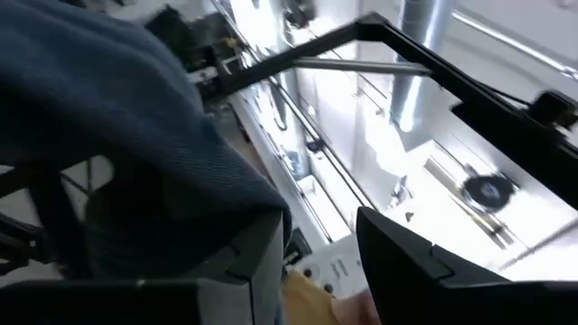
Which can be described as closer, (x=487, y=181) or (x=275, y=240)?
(x=275, y=240)

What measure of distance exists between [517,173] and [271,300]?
8.662 ft

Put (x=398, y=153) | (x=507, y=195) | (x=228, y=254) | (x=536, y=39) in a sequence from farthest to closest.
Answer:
(x=398, y=153)
(x=507, y=195)
(x=536, y=39)
(x=228, y=254)

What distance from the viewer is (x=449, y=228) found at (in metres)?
2.886

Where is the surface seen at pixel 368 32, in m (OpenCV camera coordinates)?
(0.185, -0.321, 0.704)

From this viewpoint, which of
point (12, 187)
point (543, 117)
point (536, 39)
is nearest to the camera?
point (543, 117)

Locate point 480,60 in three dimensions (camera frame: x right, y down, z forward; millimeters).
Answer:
(1318, -737, 2022)

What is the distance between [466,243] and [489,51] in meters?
1.748

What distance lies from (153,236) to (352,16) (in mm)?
3460

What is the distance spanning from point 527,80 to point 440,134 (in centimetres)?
93.9

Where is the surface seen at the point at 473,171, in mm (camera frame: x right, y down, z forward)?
(1581, 57, 2516)

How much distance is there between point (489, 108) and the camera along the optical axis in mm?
509

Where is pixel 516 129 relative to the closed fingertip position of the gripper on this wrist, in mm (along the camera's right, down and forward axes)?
(359, -78, 365)

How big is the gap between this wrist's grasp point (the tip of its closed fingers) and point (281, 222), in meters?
0.022

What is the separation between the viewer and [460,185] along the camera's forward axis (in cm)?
272.6

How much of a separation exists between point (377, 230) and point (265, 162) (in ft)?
18.936

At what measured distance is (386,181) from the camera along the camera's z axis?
3949 mm

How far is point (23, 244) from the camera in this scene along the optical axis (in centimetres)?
75.4

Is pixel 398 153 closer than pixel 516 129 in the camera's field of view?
No

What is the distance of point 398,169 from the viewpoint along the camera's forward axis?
8.938 ft

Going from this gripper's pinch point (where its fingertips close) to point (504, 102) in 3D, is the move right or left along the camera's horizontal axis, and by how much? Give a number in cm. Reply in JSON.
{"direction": "right", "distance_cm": 35.7}

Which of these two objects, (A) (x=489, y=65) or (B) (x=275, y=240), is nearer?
(B) (x=275, y=240)

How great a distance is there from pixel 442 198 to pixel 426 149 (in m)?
0.683

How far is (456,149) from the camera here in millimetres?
2600

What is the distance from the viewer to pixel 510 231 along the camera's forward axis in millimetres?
2357

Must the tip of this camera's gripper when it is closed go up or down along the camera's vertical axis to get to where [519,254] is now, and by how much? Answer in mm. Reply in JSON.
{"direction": "down", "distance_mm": 689}

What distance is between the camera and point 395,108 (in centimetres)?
234.9
